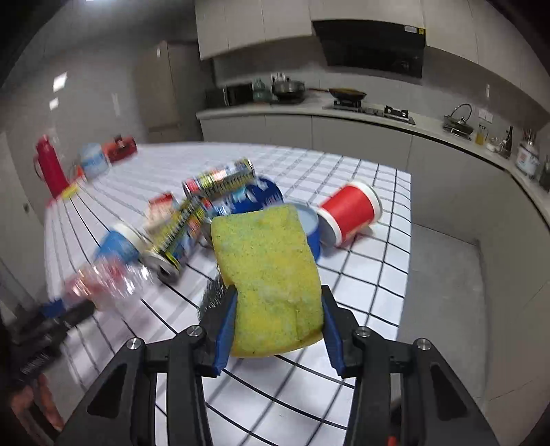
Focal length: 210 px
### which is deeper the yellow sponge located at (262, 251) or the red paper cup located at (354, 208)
The red paper cup

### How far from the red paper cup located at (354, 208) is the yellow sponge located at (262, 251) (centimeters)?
16.1 cm

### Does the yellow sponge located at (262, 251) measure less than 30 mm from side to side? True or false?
False

